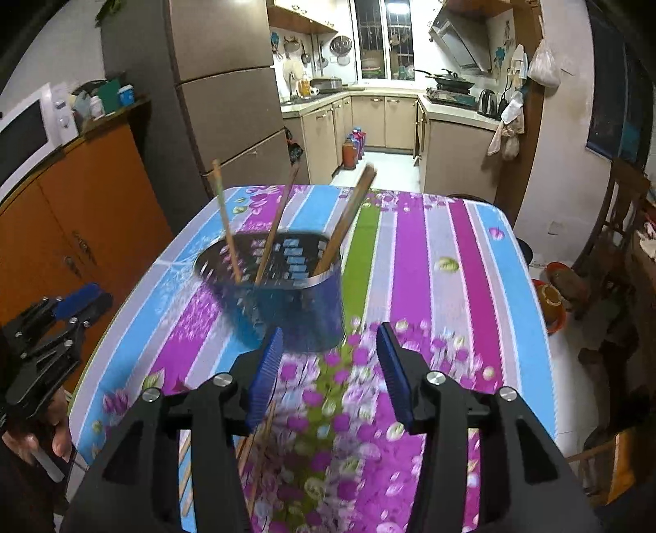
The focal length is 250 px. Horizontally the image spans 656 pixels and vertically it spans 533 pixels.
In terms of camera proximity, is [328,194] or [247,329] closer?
[247,329]

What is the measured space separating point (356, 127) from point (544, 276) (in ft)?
8.342

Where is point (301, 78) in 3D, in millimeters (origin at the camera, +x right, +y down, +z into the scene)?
(-321, -2216, 2260)

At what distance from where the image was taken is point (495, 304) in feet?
1.078

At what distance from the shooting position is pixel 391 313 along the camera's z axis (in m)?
0.343

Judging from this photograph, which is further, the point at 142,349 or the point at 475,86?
the point at 475,86

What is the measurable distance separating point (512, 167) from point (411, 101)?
1716mm

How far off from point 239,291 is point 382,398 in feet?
0.649

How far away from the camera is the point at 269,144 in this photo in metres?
1.045

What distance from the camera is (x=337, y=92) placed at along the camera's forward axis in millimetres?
2304

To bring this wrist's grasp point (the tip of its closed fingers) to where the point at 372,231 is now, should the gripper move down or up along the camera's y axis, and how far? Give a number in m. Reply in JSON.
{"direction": "up", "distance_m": 0.113}

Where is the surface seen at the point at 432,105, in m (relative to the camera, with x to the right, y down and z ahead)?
(0.751, -1.209, 1.433)

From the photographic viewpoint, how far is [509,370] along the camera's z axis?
25.3cm

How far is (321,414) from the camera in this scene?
254mm

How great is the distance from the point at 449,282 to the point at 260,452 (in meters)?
0.360

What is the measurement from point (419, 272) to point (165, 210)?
110.5 centimetres

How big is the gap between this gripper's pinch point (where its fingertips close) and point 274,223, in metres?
0.164

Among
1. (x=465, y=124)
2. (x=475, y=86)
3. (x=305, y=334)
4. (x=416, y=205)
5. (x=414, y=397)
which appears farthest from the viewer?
(x=475, y=86)

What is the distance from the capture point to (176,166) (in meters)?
0.779

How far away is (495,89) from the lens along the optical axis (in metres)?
1.155

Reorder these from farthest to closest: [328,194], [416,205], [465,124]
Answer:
[465,124]
[328,194]
[416,205]

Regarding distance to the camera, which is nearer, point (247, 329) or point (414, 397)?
point (414, 397)

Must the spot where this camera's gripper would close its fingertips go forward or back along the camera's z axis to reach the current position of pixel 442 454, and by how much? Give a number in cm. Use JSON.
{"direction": "back", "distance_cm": 8.4}

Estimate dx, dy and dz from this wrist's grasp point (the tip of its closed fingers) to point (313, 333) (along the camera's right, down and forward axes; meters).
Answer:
(-0.019, 0.033, 0.142)

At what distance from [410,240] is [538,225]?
1327 mm

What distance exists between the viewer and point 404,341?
310 millimetres

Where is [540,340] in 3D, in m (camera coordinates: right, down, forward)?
(0.317, 0.105, 0.269)
